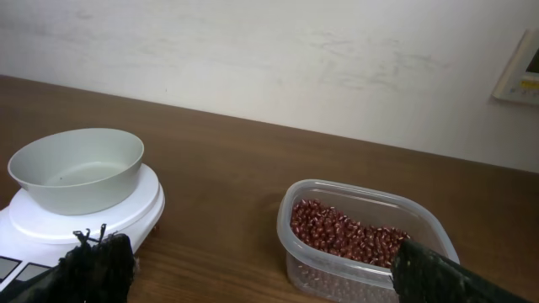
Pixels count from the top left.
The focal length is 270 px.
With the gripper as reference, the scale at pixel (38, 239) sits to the left.
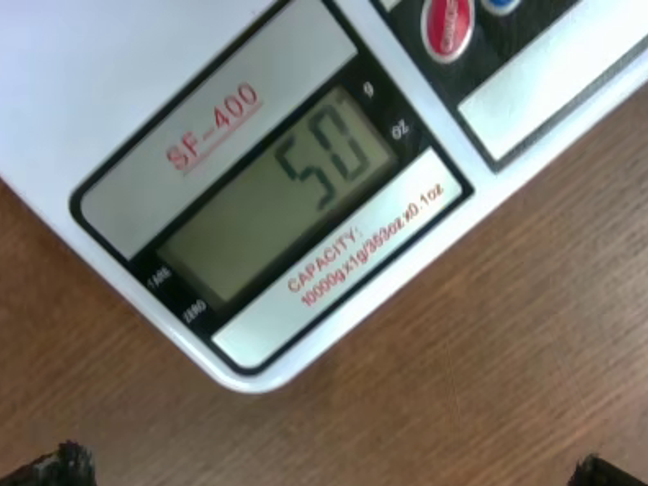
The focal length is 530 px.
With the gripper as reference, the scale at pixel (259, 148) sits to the left.
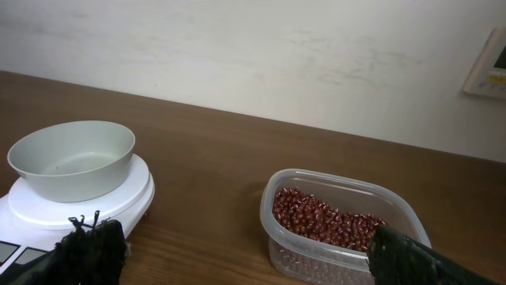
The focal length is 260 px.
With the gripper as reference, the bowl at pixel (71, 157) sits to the left.
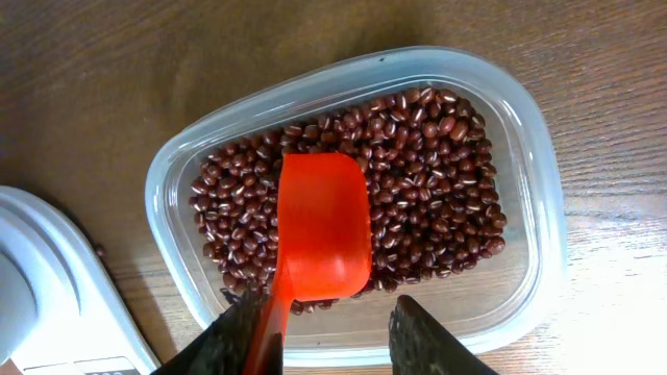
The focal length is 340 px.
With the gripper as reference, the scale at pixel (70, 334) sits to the left.
